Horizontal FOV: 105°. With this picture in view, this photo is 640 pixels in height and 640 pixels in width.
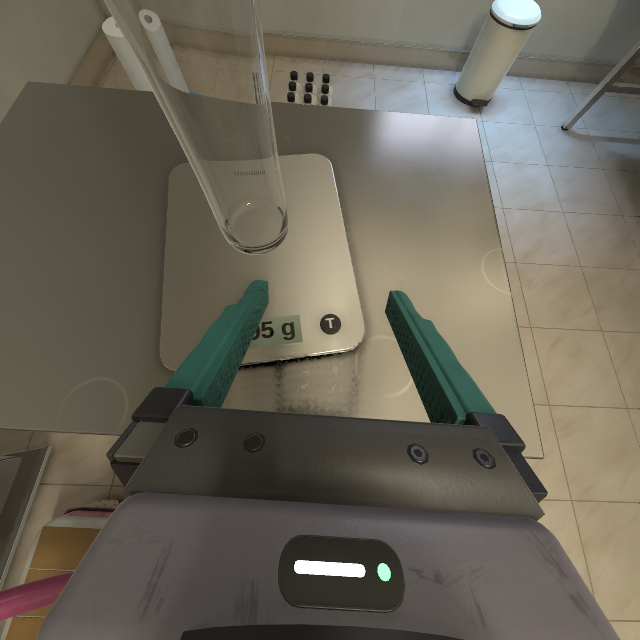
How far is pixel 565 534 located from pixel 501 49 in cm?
222.9

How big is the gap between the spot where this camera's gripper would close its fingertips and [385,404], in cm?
10.8

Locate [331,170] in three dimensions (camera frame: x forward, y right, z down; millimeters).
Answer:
(260, 12, -159)

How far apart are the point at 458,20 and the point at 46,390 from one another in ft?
7.951

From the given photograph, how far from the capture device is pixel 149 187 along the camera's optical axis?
266 millimetres

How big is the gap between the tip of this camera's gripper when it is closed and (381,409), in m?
0.109

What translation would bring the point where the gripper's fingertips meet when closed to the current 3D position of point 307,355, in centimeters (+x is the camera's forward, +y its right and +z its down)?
(3.2, -1.6, 4.5)

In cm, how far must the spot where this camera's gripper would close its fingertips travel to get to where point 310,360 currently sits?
7.2

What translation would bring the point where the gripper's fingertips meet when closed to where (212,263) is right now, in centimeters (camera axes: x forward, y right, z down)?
(5.3, -10.3, -3.5)

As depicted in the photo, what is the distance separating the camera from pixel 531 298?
1141 millimetres

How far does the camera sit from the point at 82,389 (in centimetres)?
20.1

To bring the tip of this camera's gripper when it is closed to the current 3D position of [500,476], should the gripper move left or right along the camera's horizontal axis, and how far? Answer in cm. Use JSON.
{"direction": "right", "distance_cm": 3.3}

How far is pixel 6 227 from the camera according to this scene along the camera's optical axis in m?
0.244

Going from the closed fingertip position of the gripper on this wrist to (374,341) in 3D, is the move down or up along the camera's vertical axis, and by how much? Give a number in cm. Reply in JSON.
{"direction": "down", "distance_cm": 3.6}

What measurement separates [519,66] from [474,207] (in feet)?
7.621

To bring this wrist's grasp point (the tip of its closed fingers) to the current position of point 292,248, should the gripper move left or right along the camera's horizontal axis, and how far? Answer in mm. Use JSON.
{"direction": "left", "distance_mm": 31}

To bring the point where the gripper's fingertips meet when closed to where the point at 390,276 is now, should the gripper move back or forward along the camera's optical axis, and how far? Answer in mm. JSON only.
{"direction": "forward", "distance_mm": 76}

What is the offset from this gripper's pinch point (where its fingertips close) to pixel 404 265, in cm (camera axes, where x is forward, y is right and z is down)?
(8.1, 8.0, -3.9)

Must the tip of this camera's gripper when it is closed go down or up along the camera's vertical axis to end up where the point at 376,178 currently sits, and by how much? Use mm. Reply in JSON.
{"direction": "up", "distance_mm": 147}

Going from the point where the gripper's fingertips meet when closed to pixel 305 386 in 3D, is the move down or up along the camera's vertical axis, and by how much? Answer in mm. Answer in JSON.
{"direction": "down", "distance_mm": 73}
